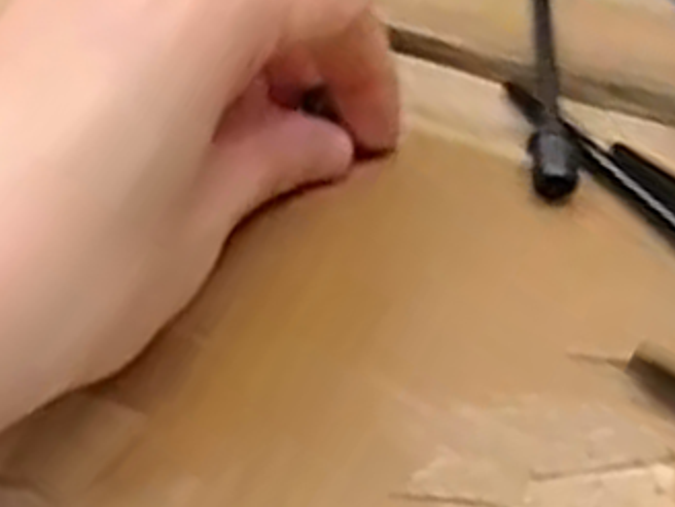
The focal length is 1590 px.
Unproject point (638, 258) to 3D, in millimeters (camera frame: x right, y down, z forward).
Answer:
(58, 1, 307)

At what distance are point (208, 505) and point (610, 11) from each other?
135 millimetres

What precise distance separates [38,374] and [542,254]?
0.10 m

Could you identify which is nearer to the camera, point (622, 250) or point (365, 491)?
point (365, 491)

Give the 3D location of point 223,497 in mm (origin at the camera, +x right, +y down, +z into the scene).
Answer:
(-19, 42, 282)

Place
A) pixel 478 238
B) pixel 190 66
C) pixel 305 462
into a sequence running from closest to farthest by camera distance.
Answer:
pixel 190 66, pixel 305 462, pixel 478 238

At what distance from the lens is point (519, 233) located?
12.41 inches

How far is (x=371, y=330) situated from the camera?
0.995ft

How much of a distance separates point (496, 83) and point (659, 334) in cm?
7.5

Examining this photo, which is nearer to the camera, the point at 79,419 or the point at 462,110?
the point at 79,419

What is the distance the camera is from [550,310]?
0.30 meters

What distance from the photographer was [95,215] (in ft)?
0.81

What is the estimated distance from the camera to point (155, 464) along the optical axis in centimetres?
28.9

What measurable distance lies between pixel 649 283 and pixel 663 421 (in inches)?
1.29

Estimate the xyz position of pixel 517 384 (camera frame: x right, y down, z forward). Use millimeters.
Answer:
(33, 24, 290)

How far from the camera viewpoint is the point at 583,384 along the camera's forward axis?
28.7 centimetres

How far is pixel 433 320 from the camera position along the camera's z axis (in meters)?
0.30

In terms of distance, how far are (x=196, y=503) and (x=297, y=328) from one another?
4.1 centimetres

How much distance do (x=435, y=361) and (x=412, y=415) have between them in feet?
0.04

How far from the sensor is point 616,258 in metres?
0.31

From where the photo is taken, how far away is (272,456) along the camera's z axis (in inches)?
11.28

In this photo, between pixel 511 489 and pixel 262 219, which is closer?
pixel 511 489

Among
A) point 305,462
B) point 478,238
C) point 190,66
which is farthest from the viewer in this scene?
point 478,238
